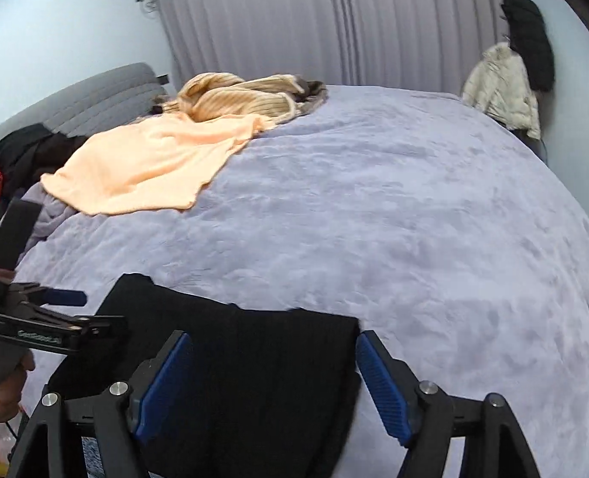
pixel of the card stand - not found
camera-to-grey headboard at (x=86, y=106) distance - 97 cm
